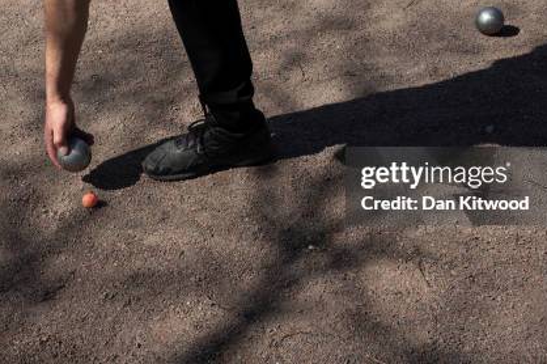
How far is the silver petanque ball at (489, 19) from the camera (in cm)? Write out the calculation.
Endpoints: (474, 21), (504, 21)
Real size ≈ 13.9 cm
Size in the image = 504 - 474 = 30 px
Focal length ≈ 1070 px
Depth = focal length × real size / size in the image = 1070 × 13.9 / 30 = 495.8 cm
